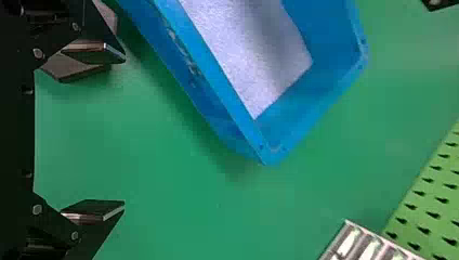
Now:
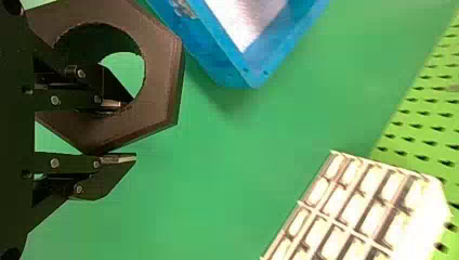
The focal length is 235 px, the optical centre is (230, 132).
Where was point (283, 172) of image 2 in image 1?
[289, 244]
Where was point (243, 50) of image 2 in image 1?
[257, 115]
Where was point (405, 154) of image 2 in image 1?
[429, 233]
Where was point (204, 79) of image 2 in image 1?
[212, 140]
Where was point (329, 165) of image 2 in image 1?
[343, 239]
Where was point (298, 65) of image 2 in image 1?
[317, 128]
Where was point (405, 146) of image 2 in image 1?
[429, 223]
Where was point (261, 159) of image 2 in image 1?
[266, 229]
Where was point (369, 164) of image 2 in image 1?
[390, 246]
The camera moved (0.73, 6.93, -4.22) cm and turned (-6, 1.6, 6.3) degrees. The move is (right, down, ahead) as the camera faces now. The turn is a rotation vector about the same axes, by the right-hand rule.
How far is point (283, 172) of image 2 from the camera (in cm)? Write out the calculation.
Same point in image 1: (289, 244)
Lens distortion: small
Without the rotation = (289, 244) rotated by (6, -1.6, -6.3) degrees = (290, 208)
Parallax in y = 208 - 172 = 36 px
Pixels from centre = 208 - 132 = 76 px
Depth = (focal length * move down - pixels from centre * move ahead) / parallax = (235 * 6.93 - 76 * (-4.22)) / 36 = (1628.55 - (-320.72)) / 36 = 1949.27 / 36 = 54.1 cm
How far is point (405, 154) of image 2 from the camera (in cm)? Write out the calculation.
Same point in image 1: (429, 233)
Lens distortion: small
Without the rotation = (429, 233) rotated by (6, -1.6, -6.3) degrees = (420, 183)
Parallax in y = 183 - 154 = 29 px
Pixels from centre = 183 - 132 = 51 px
Depth = (focal length * move down - pixels from centre * move ahead) / parallax = (235 * 6.93 - 51 * (-4.22)) / 29 = (1628.55 - (-215.22)) / 29 = 1843.77 / 29 = 63.6 cm
